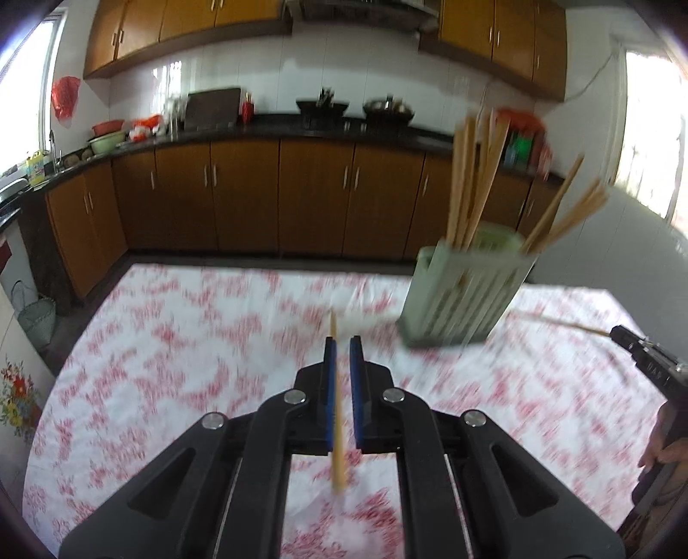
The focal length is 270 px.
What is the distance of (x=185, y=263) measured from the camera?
1.394 meters

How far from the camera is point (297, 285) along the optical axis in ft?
1.211

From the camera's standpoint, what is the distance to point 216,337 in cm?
27.4

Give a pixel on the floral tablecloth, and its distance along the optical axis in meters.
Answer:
(172, 366), 0.229 meters

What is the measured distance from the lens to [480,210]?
167 mm

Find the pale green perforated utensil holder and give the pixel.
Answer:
(464, 288)

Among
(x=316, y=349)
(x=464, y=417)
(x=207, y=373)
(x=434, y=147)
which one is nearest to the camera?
(x=464, y=417)

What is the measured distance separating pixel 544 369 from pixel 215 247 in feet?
5.206

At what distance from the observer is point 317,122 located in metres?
1.281

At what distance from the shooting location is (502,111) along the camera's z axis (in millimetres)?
1425

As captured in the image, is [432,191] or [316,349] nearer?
[316,349]

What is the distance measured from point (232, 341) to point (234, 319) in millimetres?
35

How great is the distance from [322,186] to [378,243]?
0.460 m

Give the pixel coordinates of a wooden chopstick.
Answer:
(336, 413)

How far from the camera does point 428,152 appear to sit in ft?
3.919

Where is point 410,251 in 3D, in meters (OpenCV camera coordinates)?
(0.404, -0.175, 1.542)

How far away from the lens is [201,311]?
0.992 feet

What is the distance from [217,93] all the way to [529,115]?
2283mm

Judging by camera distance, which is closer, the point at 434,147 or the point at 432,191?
the point at 434,147

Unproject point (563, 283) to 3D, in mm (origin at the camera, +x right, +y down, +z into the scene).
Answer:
(1537, 20, 1361)
